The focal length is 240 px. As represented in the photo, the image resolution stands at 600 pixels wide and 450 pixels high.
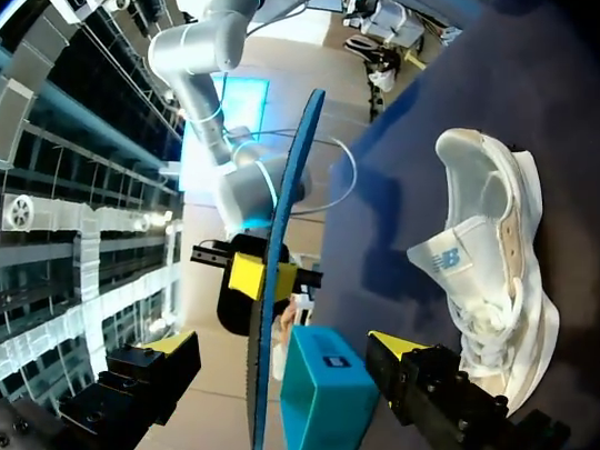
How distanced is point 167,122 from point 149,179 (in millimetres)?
1656

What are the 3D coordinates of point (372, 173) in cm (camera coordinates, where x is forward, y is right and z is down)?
(61.3, 19.9, -14.2)

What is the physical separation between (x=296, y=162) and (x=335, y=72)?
2.842 metres

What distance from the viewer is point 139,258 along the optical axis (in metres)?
5.058

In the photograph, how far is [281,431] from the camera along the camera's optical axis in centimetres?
151.8

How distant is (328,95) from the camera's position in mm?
2263

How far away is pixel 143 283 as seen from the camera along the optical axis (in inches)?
192.66

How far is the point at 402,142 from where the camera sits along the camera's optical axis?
1.537ft

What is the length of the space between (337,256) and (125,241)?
5.556 meters

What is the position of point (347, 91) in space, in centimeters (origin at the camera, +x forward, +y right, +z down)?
(232.1, 55.0, -151.5)

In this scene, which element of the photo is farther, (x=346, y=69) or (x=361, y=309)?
(x=346, y=69)

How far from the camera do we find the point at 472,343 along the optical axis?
14.2 cm

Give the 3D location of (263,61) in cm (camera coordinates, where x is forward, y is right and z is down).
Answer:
(214.3, -36.0, -184.0)

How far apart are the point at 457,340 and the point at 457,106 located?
0.353 m

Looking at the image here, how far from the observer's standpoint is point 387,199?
51.9 centimetres

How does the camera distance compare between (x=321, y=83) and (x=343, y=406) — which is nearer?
(x=343, y=406)

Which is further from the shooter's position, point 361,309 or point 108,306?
point 108,306

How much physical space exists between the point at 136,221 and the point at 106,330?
2.710 metres

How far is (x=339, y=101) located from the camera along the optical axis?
2.286 metres

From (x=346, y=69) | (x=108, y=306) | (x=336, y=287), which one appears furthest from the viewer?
(x=108, y=306)

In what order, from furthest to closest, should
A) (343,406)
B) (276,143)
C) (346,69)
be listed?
(346,69)
(276,143)
(343,406)

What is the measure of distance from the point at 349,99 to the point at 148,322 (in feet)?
22.817

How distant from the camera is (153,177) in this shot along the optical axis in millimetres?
5477
